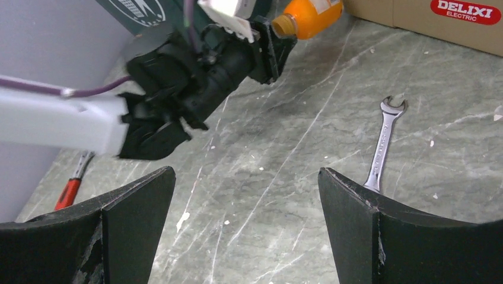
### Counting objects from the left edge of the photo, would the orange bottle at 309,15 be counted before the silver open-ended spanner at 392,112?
yes

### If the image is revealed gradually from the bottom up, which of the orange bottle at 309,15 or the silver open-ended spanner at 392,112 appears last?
the orange bottle

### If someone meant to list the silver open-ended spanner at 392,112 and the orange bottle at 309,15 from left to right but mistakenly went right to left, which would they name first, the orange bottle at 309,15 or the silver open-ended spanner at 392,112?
the silver open-ended spanner

